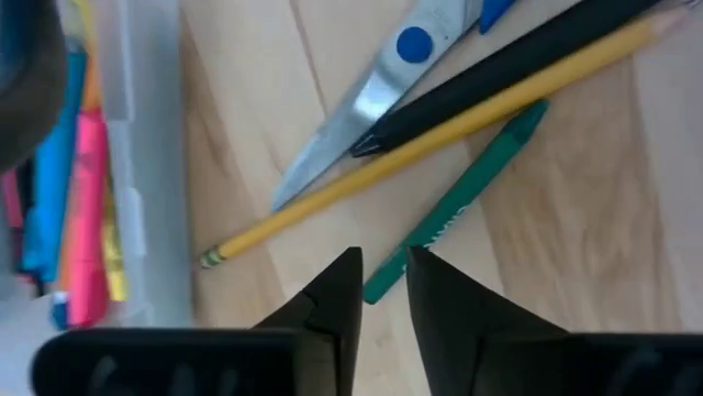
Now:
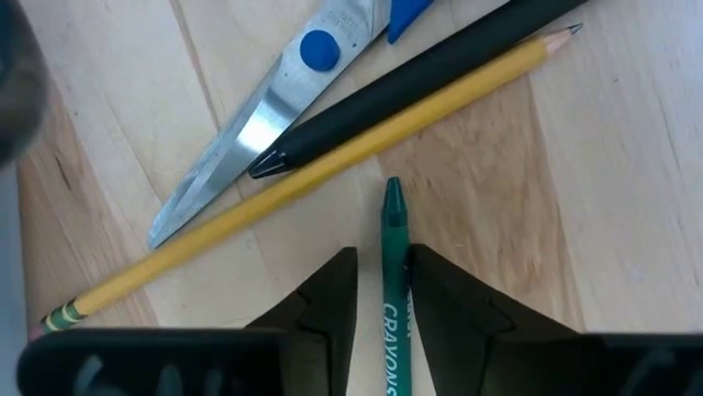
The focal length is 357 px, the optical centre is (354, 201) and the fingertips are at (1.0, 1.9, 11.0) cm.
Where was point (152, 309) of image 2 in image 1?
[271, 260]
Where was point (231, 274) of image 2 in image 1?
[329, 233]
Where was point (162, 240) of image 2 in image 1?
[280, 205]
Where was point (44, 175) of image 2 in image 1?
[201, 152]
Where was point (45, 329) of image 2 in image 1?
[200, 264]
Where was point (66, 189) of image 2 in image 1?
[213, 162]
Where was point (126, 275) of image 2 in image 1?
[253, 231]
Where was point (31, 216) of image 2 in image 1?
[193, 181]
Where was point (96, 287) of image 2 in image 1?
[231, 237]
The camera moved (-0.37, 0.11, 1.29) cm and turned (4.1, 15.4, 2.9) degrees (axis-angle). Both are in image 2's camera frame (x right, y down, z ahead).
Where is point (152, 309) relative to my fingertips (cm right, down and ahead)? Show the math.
In image 1: (271, 260)
Lens distortion: small, but the point shifts too little to triangulate reliably
Depth by eye ~ 9.8 cm
Right of the camera = (x - centre x) * depth / focal length = (152 - 354) * 9.8 / 357 = -5.5 cm
Down from the camera = (y - centre y) * depth / focal length = (309 - 201) * 9.8 / 357 = 3.0 cm
From the fingertips = (right, down, depth) - fingertips = (-5.5, 3.0, 9.8) - (1.0, 1.9, 11.0) = (-6.5, 1.1, -1.2) cm
Between the fingers? no
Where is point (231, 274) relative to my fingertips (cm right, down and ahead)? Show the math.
In image 1: (329, 233)
Lens distortion: small
Without the rotation = (329, 233) rotated by (-4.1, -15.4, -2.9) degrees = (230, 266)
Parallax in y = 266 - 274 = -8 px, too small to triangulate
Depth by eye ~ 9.4 cm
Right of the camera = (x - centre x) * depth / focal length = (231 - 354) * 9.4 / 357 = -3.2 cm
Down from the camera = (y - centre y) * depth / focal length = (274 - 201) * 9.4 / 357 = 1.9 cm
From the fingertips = (right, down, depth) - fingertips = (-3.2, 1.9, 9.4) - (1.0, 1.9, 11.0) = (-4.2, 0.0, -1.6) cm
Between the fingers? maybe
